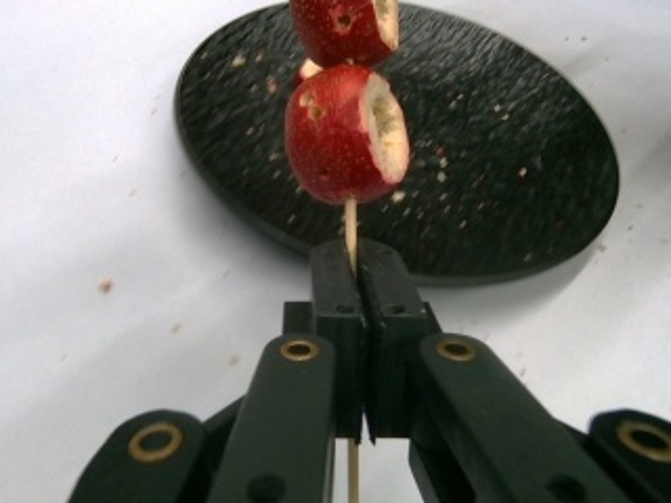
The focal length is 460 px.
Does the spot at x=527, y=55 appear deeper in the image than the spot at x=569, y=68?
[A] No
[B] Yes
A
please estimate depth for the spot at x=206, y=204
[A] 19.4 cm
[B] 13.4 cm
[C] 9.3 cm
A
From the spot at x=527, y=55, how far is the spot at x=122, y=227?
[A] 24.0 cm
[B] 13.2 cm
A
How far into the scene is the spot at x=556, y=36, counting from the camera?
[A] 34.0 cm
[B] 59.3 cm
A
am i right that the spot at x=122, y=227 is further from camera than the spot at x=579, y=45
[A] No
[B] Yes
A
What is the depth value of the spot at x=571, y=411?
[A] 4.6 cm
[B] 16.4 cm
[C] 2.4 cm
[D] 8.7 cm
B
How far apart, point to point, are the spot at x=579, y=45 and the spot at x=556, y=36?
1.7 cm
